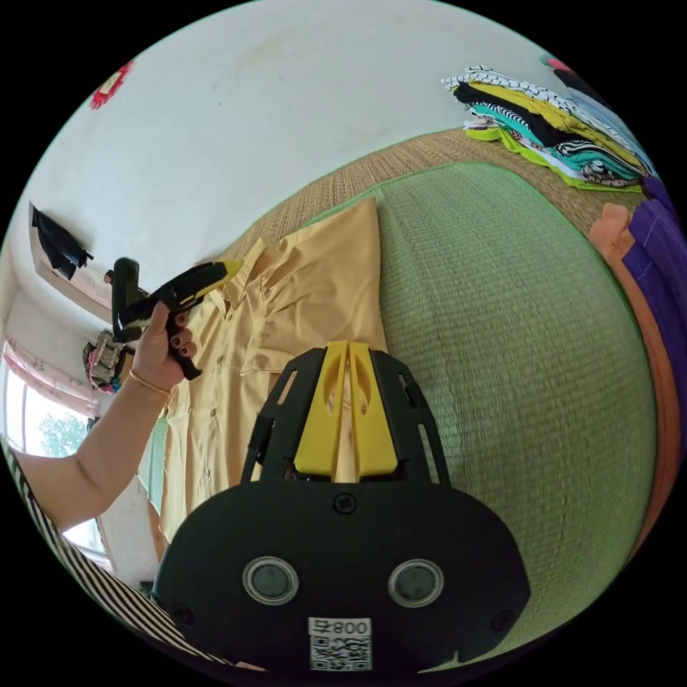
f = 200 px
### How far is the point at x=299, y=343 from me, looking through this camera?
25.2cm

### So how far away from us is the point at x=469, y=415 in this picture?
13.8cm

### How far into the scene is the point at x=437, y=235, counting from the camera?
22.1cm

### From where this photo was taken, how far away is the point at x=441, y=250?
21.0cm

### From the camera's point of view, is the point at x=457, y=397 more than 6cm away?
yes

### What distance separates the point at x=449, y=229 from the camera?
21.5cm

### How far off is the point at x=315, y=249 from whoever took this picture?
31.9cm

